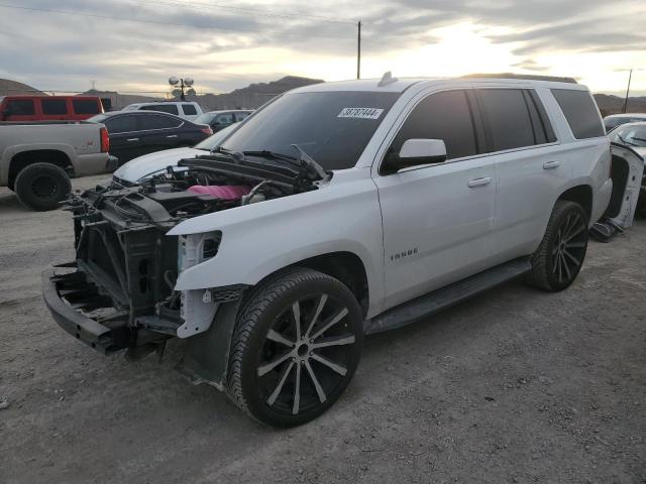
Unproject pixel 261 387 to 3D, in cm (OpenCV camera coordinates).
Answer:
(-33, 79, 288)

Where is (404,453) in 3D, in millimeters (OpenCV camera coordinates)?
(433, 1126, 2838)

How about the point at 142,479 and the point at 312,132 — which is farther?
the point at 312,132

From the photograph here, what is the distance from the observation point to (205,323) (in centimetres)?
276

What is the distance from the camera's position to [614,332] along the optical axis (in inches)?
171

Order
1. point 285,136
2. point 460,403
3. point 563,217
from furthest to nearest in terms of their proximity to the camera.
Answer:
1. point 563,217
2. point 285,136
3. point 460,403

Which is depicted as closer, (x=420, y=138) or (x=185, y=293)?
(x=185, y=293)

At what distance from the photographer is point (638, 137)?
952 cm

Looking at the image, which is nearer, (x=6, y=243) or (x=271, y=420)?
(x=271, y=420)

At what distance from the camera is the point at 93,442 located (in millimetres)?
2951

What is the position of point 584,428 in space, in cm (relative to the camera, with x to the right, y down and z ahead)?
(150, 106, 304)

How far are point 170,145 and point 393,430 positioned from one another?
1123cm

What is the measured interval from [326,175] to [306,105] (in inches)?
44.7

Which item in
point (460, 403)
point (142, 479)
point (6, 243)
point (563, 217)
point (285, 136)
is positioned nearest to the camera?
point (142, 479)

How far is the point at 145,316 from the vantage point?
287 cm

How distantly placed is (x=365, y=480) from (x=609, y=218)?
6.36 m

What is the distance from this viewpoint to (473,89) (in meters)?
4.20

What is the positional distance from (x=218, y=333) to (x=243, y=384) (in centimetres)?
30

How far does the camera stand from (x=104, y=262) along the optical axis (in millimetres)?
3508

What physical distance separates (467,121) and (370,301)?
166cm

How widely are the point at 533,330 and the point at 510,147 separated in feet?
4.93

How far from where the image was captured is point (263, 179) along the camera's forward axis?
3.29 m

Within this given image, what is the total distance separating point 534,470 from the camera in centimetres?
270
